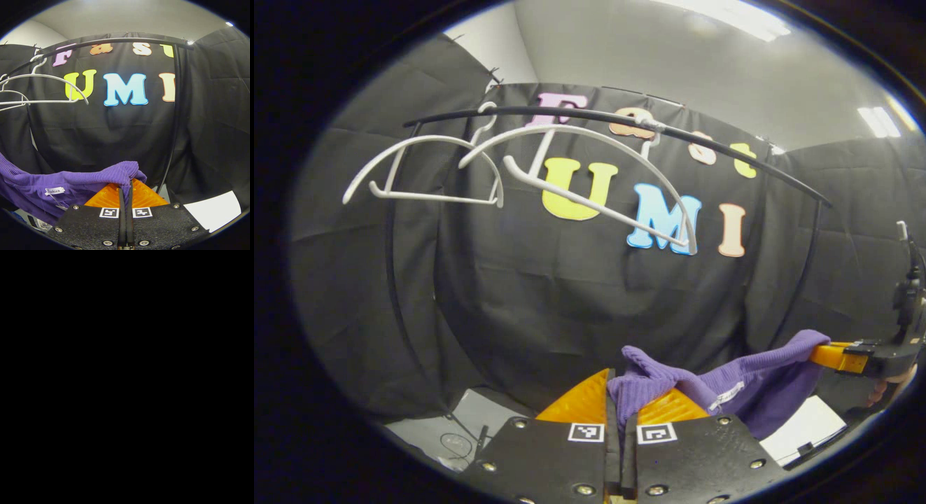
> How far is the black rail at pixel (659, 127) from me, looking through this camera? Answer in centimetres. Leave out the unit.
27.8
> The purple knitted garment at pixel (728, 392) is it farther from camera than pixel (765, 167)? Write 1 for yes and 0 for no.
0
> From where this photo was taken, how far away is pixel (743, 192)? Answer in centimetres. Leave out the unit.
95.5
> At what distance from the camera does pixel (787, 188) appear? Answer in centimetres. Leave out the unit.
76.2
